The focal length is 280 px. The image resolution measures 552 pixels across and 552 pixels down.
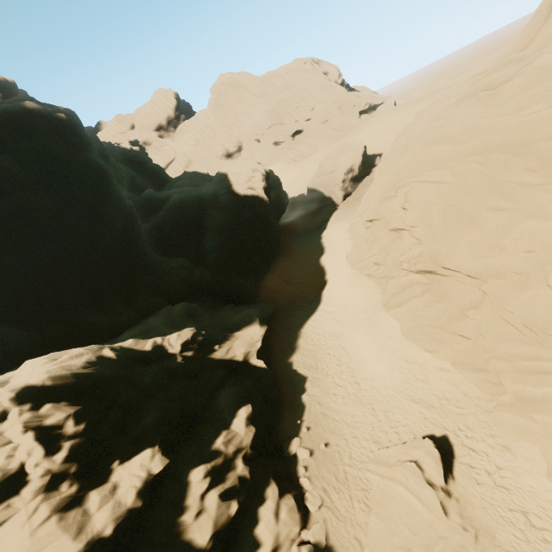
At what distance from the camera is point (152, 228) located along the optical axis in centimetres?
3262

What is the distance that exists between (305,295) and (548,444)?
758 inches

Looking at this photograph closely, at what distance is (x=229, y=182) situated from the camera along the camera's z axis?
109ft

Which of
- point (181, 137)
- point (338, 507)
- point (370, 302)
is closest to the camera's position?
point (338, 507)

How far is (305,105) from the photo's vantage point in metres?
61.1

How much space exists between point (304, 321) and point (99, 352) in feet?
51.2

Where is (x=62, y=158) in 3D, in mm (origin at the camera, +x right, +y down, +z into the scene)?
(-17306, -9544, 22375)

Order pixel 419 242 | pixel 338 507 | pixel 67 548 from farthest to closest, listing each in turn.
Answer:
pixel 419 242, pixel 338 507, pixel 67 548

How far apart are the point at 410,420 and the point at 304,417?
19.3 feet

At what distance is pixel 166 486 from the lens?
1149cm

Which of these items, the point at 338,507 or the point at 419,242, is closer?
the point at 338,507

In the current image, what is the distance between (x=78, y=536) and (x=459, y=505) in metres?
13.6

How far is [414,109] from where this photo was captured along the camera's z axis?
4712 cm

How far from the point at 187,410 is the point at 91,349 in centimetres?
627

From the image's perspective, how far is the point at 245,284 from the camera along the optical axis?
29406 millimetres

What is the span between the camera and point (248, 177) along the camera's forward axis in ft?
105

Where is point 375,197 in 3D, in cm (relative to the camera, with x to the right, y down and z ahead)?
(611, -479, 1694)

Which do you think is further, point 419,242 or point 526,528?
point 419,242

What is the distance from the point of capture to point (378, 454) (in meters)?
13.3

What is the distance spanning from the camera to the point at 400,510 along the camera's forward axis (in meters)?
10.7

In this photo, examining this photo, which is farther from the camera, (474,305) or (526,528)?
(474,305)

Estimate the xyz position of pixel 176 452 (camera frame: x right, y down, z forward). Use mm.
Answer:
(-4613, 8168, 12781)

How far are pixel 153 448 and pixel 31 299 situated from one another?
15057 millimetres
